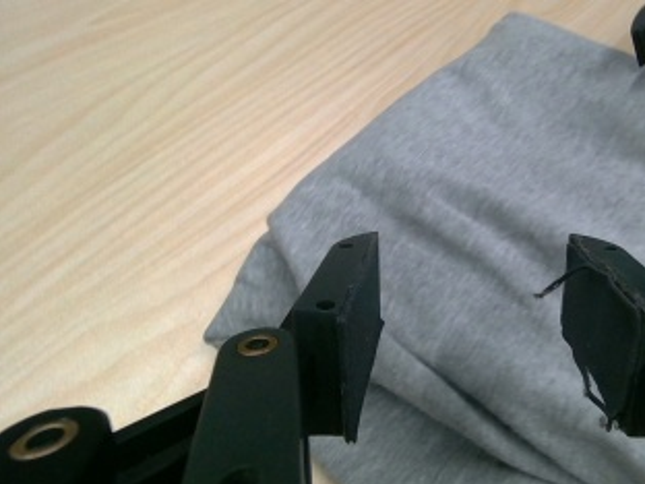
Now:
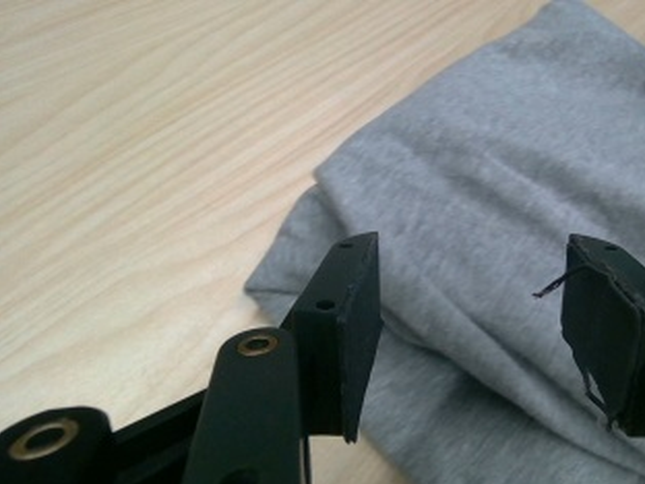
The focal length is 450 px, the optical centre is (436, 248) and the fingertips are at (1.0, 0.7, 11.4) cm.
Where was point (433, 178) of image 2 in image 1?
[380, 219]
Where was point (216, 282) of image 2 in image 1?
[178, 329]
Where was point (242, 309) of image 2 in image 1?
[204, 355]
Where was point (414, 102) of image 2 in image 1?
[361, 142]
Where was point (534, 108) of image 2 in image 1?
[480, 138]
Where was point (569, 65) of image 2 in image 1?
[518, 83]
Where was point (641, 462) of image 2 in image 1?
out of view
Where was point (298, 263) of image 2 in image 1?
[255, 310]
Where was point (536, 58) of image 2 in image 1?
[485, 79]
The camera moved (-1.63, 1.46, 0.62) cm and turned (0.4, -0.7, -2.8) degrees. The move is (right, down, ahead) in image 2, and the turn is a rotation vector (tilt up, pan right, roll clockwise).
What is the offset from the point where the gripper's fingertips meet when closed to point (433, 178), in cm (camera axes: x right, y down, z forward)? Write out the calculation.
Same point in image 1: (380, 219)
Lens distortion: small
Corrected for the turn = (380, 219) rotated by (-0.4, 0.7, 2.8) degrees = (387, 220)
Parallax in x = 387 - 433 = -46 px
Pixels from centre = 387 - 436 = -49 px
Depth = (focal length * move right - pixels from centre * move ahead) / parallax = (450 * (-1.63) - (-49) * 0.62) / (-46) = (-733.5 - (-30.38)) / (-46) = -703.12 / (-46) = 15.3 cm
Right of the camera = (x - centre x) * depth / focal length = (433 - 436) * 15.3 / 450 = -0.1 cm
Down from the camera = (y - centre y) * depth / focal length = (178 - 248) * 15.3 / 450 = -2.4 cm
Offset = (right, down, depth) - fingertips = (-0.1, -2.4, 15.3) - (1.0, 0.7, 11.4) = (-1.1, -3.1, 3.9) cm
Is that point where the fingertips would close? no
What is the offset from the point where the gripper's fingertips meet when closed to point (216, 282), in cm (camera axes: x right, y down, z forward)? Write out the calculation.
Same point in image 1: (178, 329)
Lens distortion: small
Corrected for the turn = (178, 329) rotated by (-0.4, 0.7, 2.8) degrees = (181, 319)
Parallax in y = 319 - 282 = 37 px
Pixels from centre = 319 - 248 = 71 px
Depth = (focal length * move down - pixels from centre * move ahead) / parallax = (450 * 1.46 - 71 * 0.62) / 37 = (657 - 44.02) / 37 = 612.98 / 37 = 16.6 cm
Right of the camera = (x - centre x) * depth / focal length = (216 - 436) * 16.6 / 450 = -8.1 cm
Down from the camera = (y - centre y) * depth / focal length = (282 - 248) * 16.6 / 450 = 1.3 cm
Offset = (right, down, depth) - fingertips = (-8.1, 1.3, 16.6) - (1.0, 0.7, 11.4) = (-9.1, 0.6, 5.2) cm
Is that point where the fingertips would close? no
